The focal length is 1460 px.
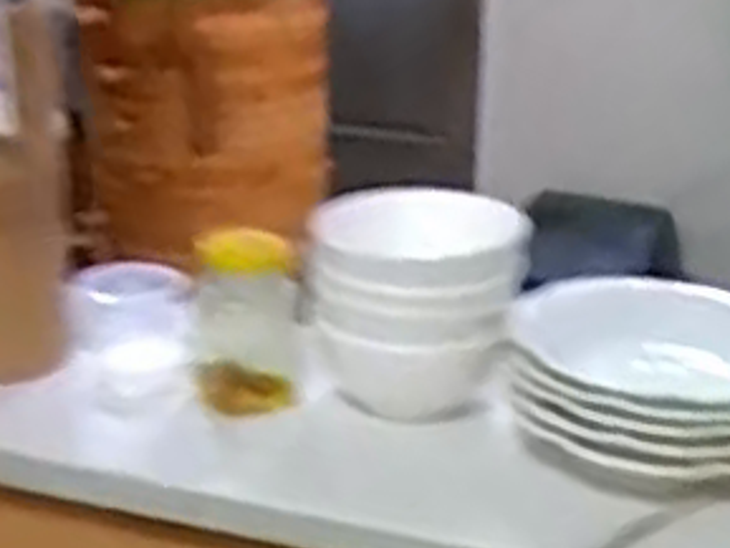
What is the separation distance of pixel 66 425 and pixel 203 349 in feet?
0.338

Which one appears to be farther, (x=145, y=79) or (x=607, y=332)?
(x=145, y=79)

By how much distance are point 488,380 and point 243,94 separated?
5.654 ft

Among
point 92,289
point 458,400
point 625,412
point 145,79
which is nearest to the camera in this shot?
point 625,412

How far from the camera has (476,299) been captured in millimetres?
933

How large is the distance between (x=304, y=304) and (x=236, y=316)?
0.045 metres

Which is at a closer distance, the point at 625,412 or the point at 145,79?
the point at 625,412

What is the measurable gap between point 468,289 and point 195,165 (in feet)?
5.651

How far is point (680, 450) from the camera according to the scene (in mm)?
870

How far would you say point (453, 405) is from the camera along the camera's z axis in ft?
3.155

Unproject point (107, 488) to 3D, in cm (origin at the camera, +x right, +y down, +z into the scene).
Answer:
(-15.6, 13.0, 89.1)

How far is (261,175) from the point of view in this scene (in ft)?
9.160

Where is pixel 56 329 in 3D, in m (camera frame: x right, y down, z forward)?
(-0.231, 0.042, 1.105)

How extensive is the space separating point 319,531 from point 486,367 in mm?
161

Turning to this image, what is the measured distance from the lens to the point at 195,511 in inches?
34.89

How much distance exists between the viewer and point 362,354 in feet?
3.128

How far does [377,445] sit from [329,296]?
4.46 inches

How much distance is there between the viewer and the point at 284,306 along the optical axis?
3.127 feet

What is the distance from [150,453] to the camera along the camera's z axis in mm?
962

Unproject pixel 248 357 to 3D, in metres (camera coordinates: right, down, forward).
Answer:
(-0.077, 0.055, 0.976)

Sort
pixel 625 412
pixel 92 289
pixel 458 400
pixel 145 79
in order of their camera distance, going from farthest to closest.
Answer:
pixel 145 79, pixel 92 289, pixel 458 400, pixel 625 412

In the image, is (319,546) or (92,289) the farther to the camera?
(92,289)

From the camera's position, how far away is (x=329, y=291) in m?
0.927
